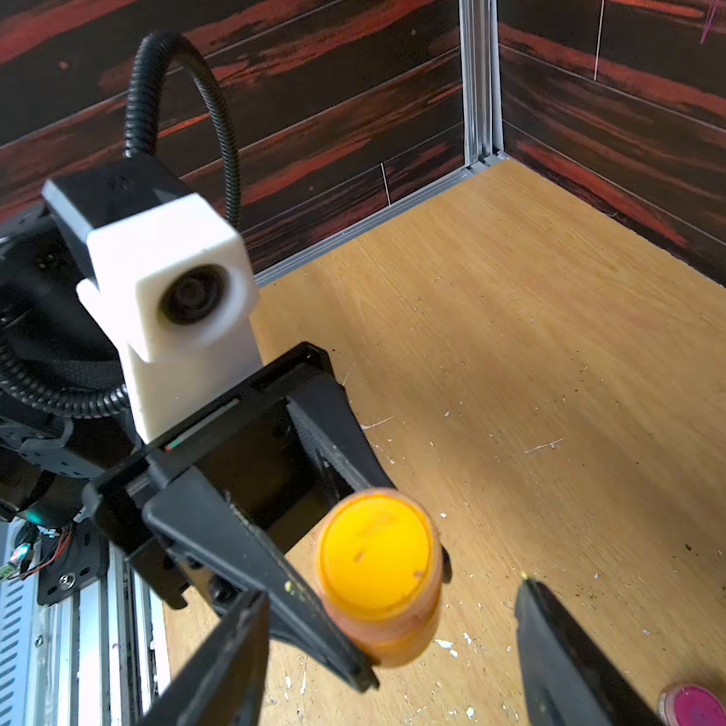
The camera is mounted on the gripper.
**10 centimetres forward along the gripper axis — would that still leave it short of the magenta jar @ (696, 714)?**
No.

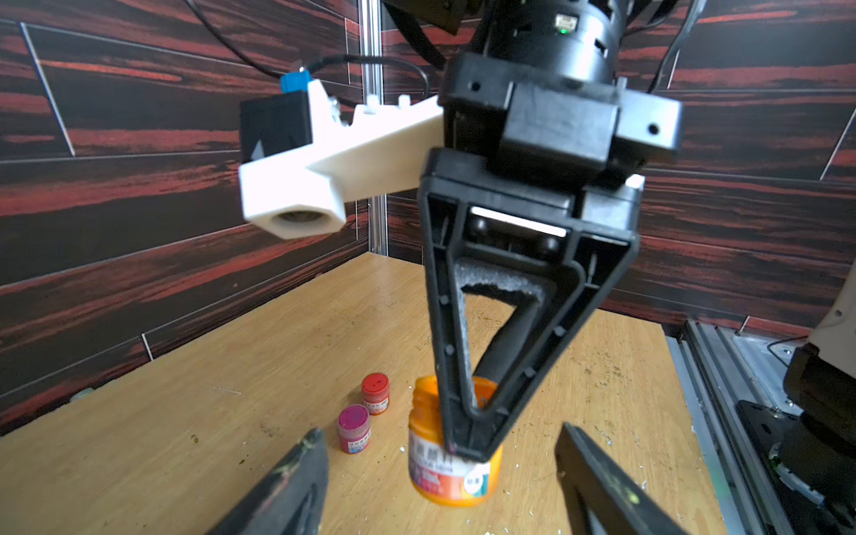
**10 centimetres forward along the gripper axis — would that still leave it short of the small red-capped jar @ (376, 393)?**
Yes.

